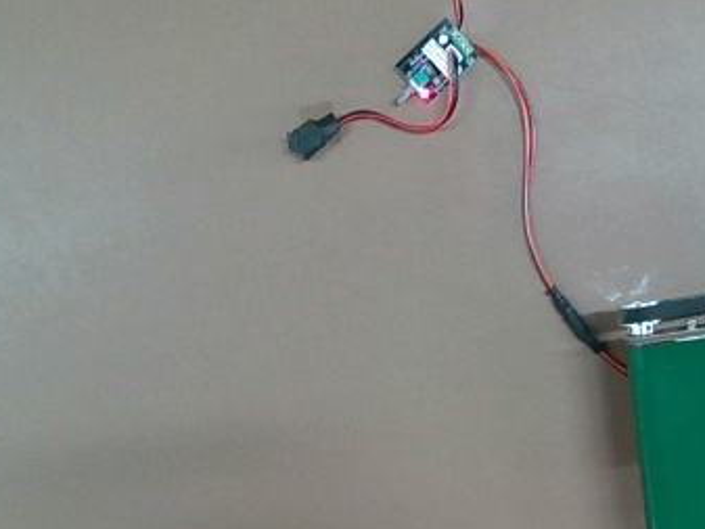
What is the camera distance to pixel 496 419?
59.3 cm

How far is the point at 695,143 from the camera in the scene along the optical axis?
0.57m

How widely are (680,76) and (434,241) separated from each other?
21.3 centimetres

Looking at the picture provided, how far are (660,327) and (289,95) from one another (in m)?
0.31

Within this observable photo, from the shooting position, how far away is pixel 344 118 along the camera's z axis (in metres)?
0.60

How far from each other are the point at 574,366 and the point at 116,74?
0.39 meters

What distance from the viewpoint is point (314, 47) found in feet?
1.99

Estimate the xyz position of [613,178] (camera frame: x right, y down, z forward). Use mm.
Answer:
(190, -62, 581)

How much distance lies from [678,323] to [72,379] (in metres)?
0.44

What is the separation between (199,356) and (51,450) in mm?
137

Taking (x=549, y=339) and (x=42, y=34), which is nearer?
(x=549, y=339)

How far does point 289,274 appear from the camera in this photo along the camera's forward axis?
2.001ft

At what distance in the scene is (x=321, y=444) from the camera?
60.9 centimetres

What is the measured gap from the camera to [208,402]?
2.029 feet

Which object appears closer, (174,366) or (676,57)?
(676,57)

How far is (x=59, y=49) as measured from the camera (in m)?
0.63

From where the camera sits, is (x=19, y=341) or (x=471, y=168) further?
(x=19, y=341)

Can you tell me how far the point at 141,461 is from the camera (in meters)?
0.62

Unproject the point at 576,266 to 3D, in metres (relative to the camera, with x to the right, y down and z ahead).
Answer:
(0.164, 0.001, 0.585)

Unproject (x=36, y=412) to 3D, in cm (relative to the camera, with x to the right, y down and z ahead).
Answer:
(-23.7, 11.4, 63.4)

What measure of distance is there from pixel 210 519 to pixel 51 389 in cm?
15.4
